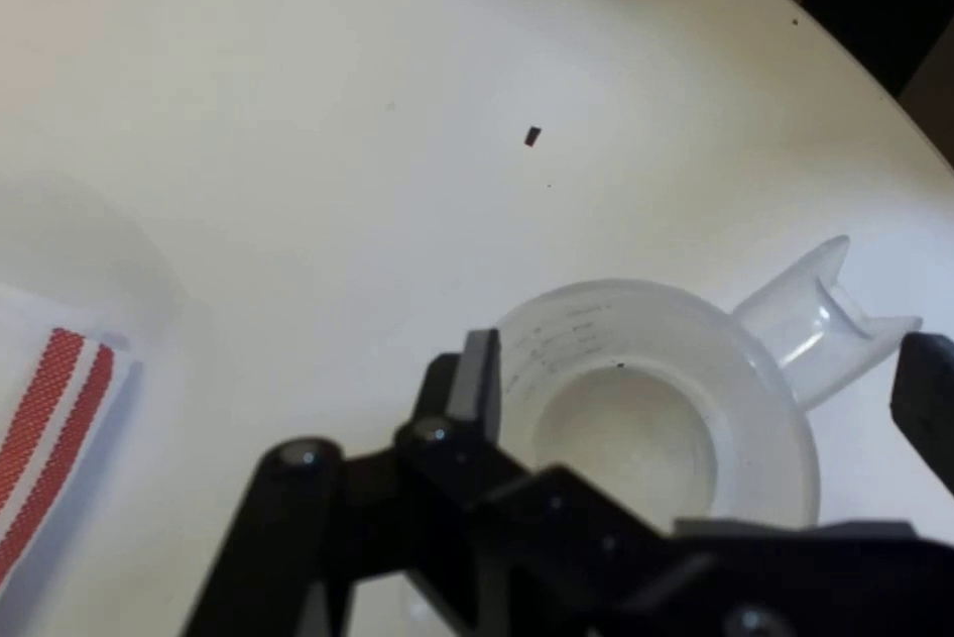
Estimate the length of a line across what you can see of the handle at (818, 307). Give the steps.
True span ≈ 4.0 cm
Edge pixels: (788, 267), (866, 372)
Apparent span = √((866 - 788)² + (372 - 267)²) = 131 px
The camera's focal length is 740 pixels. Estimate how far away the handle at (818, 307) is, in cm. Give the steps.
Distance = focal length · true span / apparent span = 740 · 4.0 / 131 = 22.6 cm
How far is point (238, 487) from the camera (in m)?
0.26
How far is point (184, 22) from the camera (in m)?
0.31
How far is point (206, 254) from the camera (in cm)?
28.5
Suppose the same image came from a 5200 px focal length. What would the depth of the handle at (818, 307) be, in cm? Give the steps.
Distance = focal length · true span / apparent span = 5200 · 4.0 / 131 = 158.8 cm
